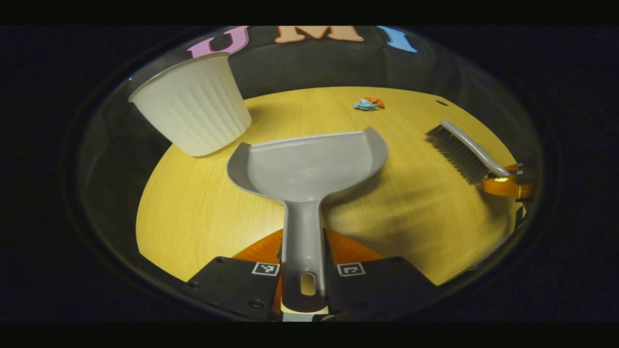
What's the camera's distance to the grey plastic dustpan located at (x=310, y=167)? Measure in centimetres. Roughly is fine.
around 21cm
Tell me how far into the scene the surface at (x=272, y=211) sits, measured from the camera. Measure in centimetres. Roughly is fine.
around 18cm
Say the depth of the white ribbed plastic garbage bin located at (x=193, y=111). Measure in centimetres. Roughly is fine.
around 17cm
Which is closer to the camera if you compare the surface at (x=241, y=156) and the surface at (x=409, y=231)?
the surface at (x=409, y=231)
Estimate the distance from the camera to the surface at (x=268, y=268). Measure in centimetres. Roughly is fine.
around 7cm
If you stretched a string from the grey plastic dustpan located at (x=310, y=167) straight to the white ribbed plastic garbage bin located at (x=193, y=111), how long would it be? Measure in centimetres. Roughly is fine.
around 21cm
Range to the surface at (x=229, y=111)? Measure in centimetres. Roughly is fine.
around 22cm
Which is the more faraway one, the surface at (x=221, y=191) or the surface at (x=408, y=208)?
the surface at (x=221, y=191)
